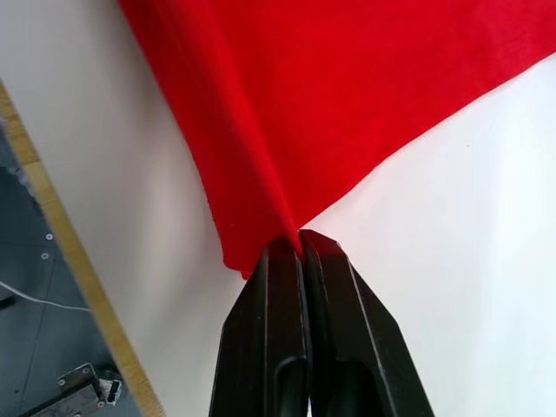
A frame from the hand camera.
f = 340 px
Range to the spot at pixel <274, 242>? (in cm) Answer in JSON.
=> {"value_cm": 8.6}
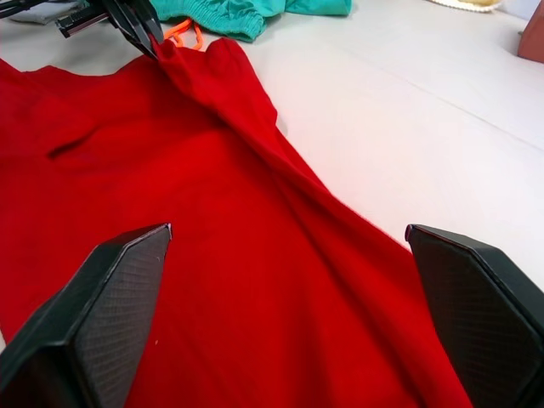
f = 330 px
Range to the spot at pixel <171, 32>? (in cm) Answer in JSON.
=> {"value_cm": 38.0}
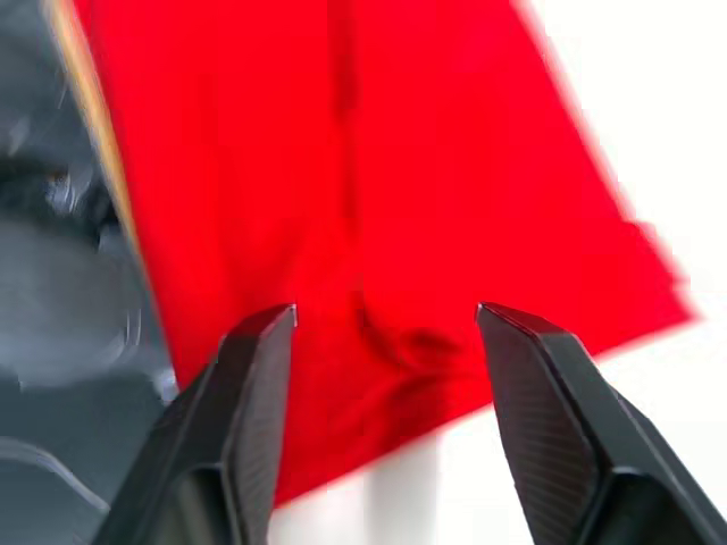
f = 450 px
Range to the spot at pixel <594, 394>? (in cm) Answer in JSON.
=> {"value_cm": 6.3}
